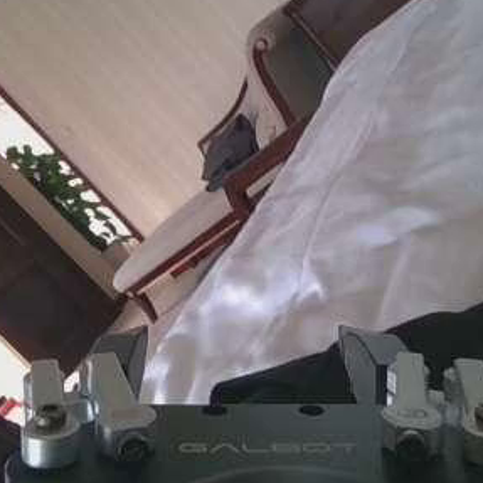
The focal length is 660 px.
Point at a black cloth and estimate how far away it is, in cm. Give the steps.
Location: (231, 148)
Opposite edges: (202, 176), (252, 126)
Span in the image = sqrt((252 - 202)**2 + (176 - 126)**2) = 71 px
True span ~ 40.4 cm
Distance = focal length * true span / span in the image = 660 * 40.4 / 71 = 375.5 cm
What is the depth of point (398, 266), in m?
0.462
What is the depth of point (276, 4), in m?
3.609
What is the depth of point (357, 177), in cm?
64.3
